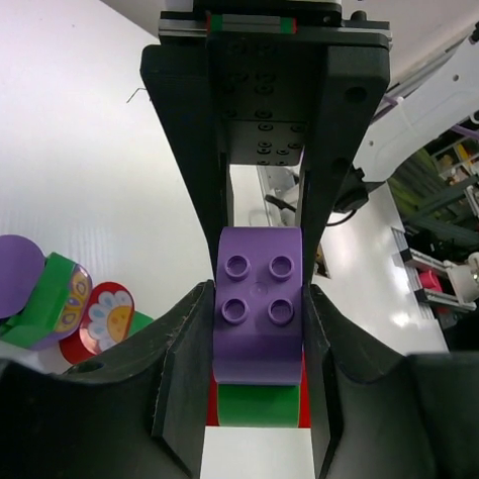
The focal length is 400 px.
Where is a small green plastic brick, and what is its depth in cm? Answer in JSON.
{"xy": [245, 406], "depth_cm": 14.7}
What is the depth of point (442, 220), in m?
3.096
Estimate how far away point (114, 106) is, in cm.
45.4
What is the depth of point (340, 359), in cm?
7.7
